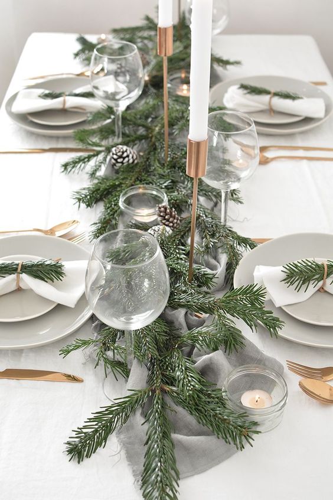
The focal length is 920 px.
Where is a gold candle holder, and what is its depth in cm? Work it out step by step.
Location: (195, 173)
Opposite edges: (189, 282), (198, 141)
Size in pixels = sqrt((198 - 189)^2 + (282 - 141)^2) = 141 px
Physical size: about 20.5 cm
Distance = focal length * physical size / size in pixels = 920 * 20.5 / 141 = 133.8 cm
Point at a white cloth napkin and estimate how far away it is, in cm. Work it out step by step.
Location: (277, 104)
Opposite edges: (223, 98), (323, 110)
Size in pixels = sqrt((323 - 223)^2 + (110 - 98)^2) = 101 px
Physical size: about 21.9 cm
Distance = focal length * physical size / size in pixels = 920 * 21.9 / 101 = 199.5 cm
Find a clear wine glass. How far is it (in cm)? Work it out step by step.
Location: (127, 284)
Opposite edges: (114, 396), (129, 230)
Size in pixels = sqrt((129 - 114)^2 + (396 - 230)^2) = 167 px
Physical size: about 23.1 cm
Distance = focal length * physical size / size in pixels = 920 * 23.1 / 167 = 127.3 cm
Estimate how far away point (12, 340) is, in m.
1.397
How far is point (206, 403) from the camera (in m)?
1.278
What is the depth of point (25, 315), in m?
1.434
